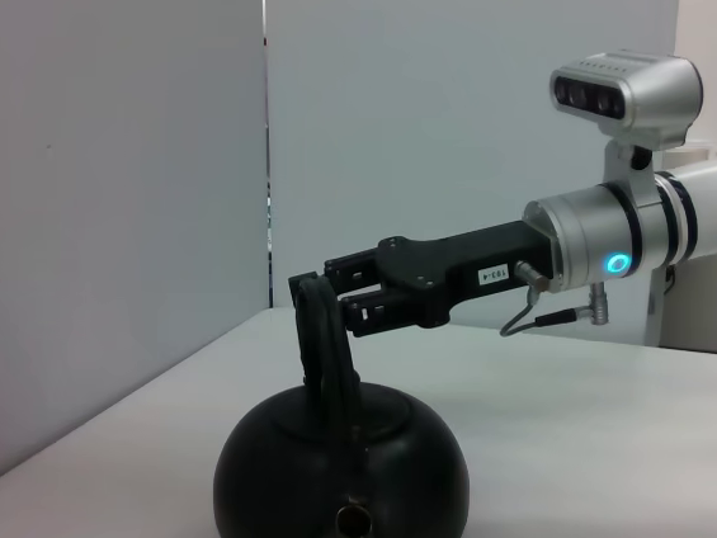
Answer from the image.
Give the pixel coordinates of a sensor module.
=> [626, 86]
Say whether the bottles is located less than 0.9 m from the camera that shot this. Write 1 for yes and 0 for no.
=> I can't find the bottles in this picture.
